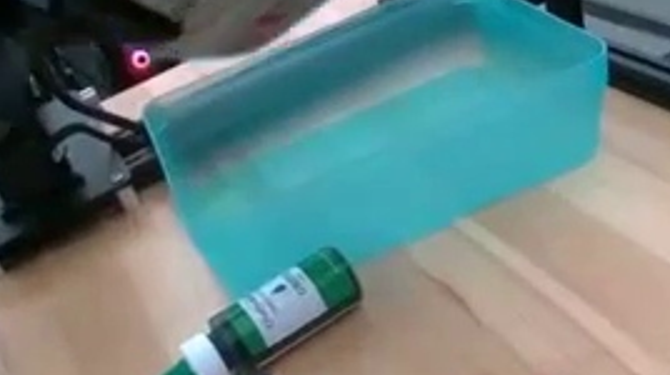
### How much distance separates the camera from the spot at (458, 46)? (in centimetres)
That's 61.9 centimetres.

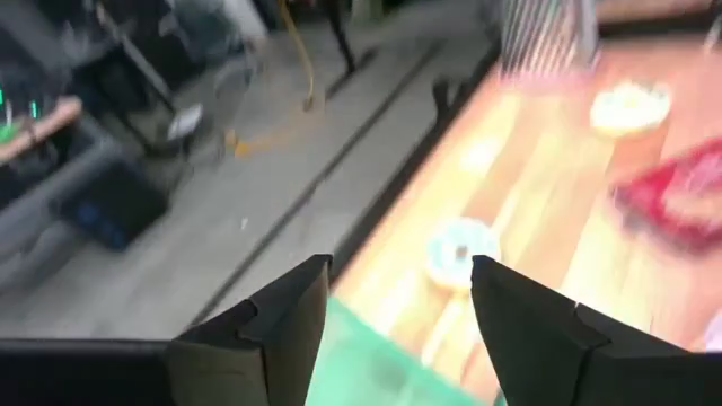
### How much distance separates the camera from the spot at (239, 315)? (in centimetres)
That's 6.7 centimetres.

